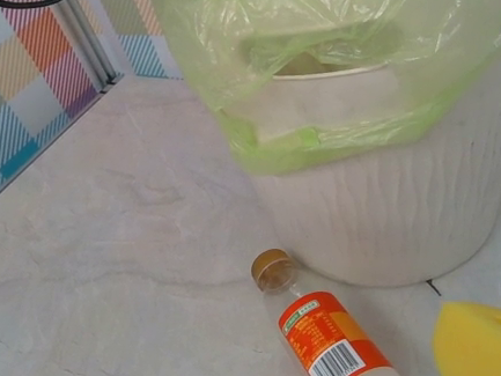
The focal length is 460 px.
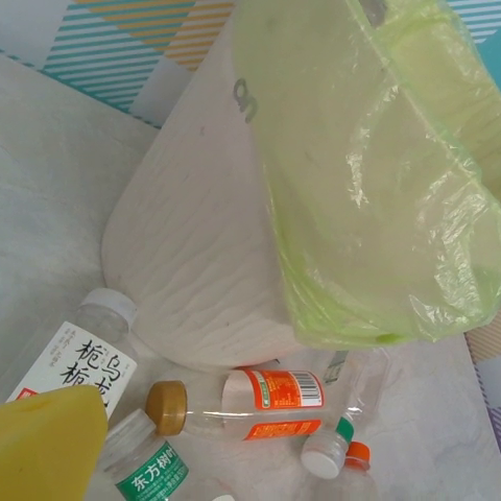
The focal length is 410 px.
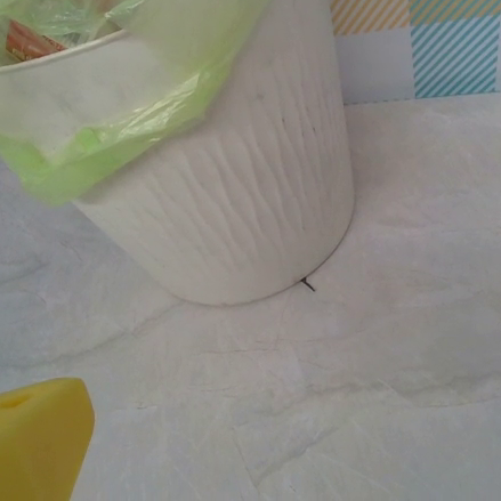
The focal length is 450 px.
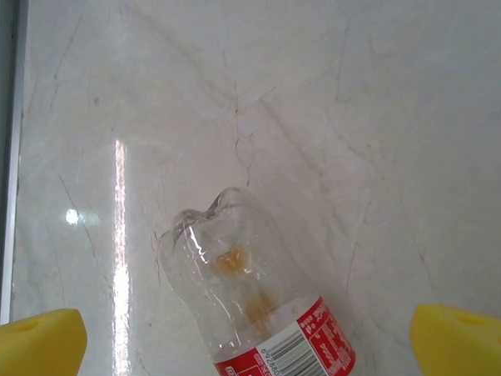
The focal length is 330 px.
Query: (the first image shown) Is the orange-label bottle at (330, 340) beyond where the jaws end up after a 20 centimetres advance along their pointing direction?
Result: No.
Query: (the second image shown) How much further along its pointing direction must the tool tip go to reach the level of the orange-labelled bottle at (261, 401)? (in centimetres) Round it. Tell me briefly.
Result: 18 centimetres in the pointing direction.
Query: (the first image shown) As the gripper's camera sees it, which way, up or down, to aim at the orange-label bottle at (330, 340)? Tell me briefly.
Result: Camera frame says down.
